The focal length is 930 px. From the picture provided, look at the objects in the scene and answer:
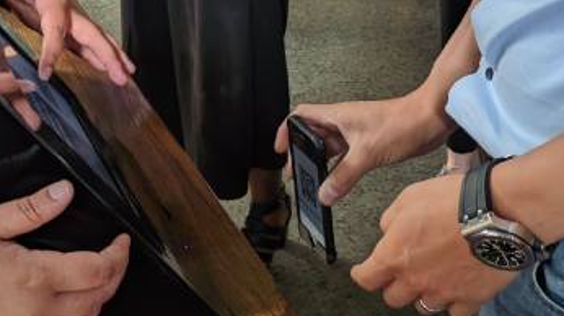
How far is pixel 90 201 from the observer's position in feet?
2.30

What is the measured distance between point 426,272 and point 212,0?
1135mm

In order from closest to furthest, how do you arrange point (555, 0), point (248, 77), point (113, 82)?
point (555, 0) → point (113, 82) → point (248, 77)

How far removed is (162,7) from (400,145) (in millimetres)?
1112

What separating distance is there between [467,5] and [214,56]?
74cm

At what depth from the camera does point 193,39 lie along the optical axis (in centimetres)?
179

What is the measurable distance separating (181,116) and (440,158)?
0.93m

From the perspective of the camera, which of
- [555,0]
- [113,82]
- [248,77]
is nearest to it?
[555,0]

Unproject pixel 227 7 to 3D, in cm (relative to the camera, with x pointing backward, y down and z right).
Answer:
(-174, -29, -10)

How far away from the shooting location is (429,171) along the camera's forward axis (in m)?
2.57

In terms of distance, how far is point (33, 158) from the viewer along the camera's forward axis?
69 cm

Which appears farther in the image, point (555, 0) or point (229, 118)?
point (229, 118)

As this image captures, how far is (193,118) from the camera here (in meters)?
1.89

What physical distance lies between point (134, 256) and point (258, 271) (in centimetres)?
38

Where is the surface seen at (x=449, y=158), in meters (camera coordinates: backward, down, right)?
(-2.36, 0.00, 0.42)

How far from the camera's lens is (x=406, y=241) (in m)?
0.68

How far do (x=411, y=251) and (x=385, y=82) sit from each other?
2.35m

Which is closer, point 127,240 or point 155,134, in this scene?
point 127,240

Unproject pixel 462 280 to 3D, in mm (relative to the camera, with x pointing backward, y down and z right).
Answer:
(-672, 87, 127)

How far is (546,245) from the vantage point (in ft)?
2.12

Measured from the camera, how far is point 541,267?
0.74 metres

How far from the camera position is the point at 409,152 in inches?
37.3

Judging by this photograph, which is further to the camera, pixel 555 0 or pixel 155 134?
pixel 155 134
